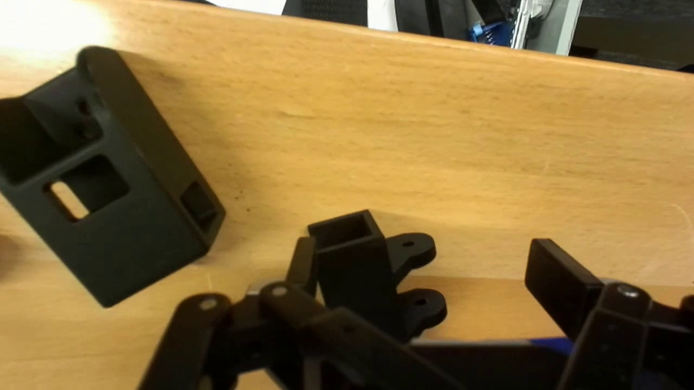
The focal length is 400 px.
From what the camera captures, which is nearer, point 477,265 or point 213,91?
point 213,91

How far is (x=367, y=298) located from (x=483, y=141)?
0.308 ft

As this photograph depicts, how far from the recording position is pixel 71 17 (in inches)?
6.07

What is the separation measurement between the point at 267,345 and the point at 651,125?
0.21m

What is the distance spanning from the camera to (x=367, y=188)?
0.628 feet

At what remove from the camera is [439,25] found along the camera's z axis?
1.269ft

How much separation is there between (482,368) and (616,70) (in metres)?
0.17

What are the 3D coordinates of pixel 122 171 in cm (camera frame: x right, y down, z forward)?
(-7.4, -0.8, 13.0)

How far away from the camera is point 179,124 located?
171 millimetres

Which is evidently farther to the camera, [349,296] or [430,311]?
[430,311]

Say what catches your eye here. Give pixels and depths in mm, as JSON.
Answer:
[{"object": "small black bracket", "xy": [352, 271], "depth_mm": 166}]

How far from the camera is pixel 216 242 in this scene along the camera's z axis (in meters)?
0.19

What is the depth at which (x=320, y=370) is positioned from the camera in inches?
3.77

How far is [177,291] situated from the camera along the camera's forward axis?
193 mm

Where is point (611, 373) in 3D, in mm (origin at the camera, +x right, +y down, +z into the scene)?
(51, 34, 77)

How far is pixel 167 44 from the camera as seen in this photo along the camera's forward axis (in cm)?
16.1

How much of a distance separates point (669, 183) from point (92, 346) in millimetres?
310

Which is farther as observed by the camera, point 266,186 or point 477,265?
point 477,265
